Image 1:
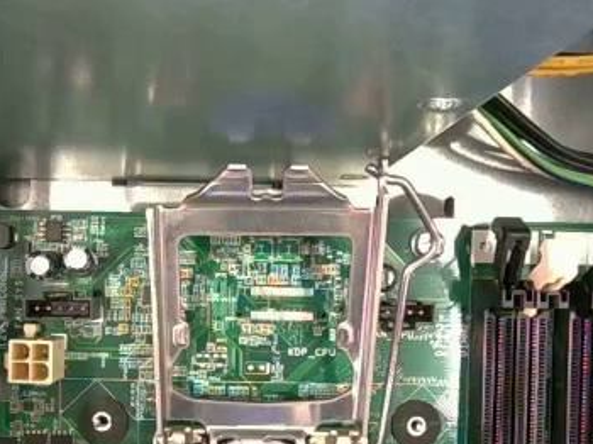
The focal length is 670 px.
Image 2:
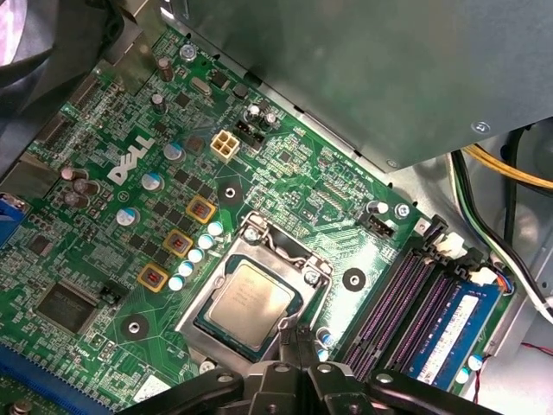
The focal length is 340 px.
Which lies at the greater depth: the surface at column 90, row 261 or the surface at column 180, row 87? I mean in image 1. the surface at column 90, row 261
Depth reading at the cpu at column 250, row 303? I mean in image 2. about 6.2 in
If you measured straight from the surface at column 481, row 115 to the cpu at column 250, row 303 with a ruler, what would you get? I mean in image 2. about 4.6 in
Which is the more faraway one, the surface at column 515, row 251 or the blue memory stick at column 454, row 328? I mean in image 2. the surface at column 515, row 251
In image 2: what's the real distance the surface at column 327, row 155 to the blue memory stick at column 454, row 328 about 4.0 in
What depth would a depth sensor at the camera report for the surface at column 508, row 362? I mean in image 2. about 7.6 in
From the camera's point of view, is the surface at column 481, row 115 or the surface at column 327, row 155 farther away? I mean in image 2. the surface at column 327, row 155
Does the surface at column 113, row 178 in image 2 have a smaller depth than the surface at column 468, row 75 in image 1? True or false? false
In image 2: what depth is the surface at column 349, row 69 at about 5.0 in
